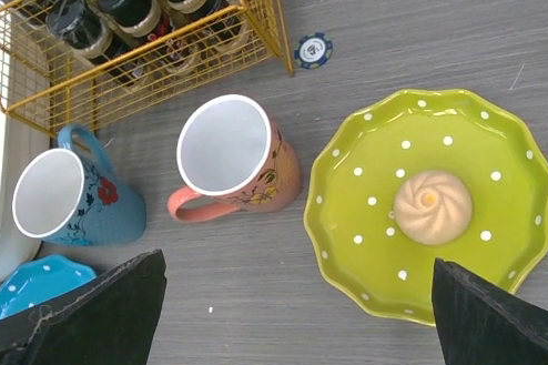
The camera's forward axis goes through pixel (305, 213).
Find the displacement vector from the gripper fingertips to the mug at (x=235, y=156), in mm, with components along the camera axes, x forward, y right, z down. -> [264, -57, -66]
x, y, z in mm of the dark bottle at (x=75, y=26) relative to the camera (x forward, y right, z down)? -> [405, -195, -159]
